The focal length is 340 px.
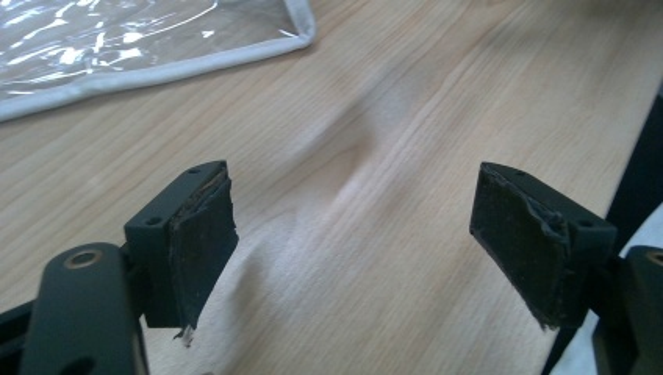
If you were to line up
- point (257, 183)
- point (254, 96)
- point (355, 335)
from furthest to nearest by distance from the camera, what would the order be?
point (254, 96)
point (257, 183)
point (355, 335)

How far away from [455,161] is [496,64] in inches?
2.72

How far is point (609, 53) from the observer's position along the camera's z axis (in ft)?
0.609

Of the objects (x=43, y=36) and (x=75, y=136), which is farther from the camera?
(x=43, y=36)

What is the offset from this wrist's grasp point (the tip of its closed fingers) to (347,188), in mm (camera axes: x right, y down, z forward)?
(-3, -6, 26)

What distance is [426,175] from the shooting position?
0.144m

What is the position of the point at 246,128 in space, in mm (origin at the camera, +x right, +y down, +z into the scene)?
(-37, -26, 150)

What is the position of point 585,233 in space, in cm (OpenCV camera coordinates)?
(5.1, 0.9, 6.7)

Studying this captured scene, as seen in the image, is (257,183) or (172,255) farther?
(257,183)

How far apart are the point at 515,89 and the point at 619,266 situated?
128 mm

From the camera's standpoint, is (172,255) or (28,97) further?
(28,97)

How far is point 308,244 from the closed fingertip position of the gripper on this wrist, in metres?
0.028

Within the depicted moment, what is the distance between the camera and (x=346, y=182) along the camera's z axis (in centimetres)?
14.0

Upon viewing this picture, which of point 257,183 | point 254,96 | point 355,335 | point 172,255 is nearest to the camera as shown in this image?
point 172,255

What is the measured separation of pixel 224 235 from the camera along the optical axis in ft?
0.319

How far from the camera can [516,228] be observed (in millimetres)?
83

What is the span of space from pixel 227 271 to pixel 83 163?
3.07 inches

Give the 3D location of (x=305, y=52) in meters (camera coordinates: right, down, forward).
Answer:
(-0.012, -0.069, 0.174)

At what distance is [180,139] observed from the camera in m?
0.146

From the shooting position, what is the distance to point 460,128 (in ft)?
0.512

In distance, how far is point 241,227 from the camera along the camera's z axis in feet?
0.423

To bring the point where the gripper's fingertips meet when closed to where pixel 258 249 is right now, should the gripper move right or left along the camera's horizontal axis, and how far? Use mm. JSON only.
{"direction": "left", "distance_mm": 37}

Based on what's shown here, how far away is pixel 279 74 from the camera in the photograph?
0.546ft

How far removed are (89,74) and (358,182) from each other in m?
0.137

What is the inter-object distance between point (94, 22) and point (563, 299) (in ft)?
0.754

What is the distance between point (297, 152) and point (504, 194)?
84 mm

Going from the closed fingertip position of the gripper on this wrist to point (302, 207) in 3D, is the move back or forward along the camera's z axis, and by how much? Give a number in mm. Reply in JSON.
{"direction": "forward", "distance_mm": 22}
